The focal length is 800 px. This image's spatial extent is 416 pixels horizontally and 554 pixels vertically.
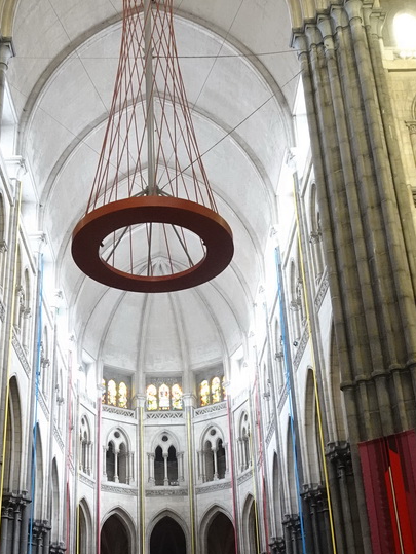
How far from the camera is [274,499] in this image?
101 ft

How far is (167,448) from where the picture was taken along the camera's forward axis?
3884 cm

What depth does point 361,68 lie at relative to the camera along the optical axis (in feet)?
62.7

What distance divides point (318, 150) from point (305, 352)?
24.3 ft

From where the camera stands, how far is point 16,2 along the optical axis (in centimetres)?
2141

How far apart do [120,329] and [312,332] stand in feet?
61.7

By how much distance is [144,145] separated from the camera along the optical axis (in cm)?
3138

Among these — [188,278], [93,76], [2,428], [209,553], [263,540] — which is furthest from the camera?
[209,553]

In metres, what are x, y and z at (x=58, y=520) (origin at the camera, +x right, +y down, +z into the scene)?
(-5.79, 9.42, 29.88)

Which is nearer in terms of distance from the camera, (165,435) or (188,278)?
(188,278)

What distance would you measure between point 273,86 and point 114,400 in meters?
19.2

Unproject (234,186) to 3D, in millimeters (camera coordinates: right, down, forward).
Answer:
(1015, -3497, 31729)

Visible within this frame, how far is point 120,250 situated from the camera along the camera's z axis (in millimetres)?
36796

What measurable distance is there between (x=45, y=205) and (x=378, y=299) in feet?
50.0

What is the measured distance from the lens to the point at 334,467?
1937cm

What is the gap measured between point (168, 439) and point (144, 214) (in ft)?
86.6

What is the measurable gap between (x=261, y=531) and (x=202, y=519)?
4.59 meters

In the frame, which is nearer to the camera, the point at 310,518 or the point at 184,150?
the point at 310,518

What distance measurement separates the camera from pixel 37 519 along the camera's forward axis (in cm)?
2614

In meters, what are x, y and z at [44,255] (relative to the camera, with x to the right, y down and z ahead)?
(-5.83, -0.76, 28.25)

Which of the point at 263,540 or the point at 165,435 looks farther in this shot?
the point at 165,435

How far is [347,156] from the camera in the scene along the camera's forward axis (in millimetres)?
18233

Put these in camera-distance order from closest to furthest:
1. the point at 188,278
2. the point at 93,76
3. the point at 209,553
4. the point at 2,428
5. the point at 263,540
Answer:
1. the point at 188,278
2. the point at 2,428
3. the point at 93,76
4. the point at 263,540
5. the point at 209,553
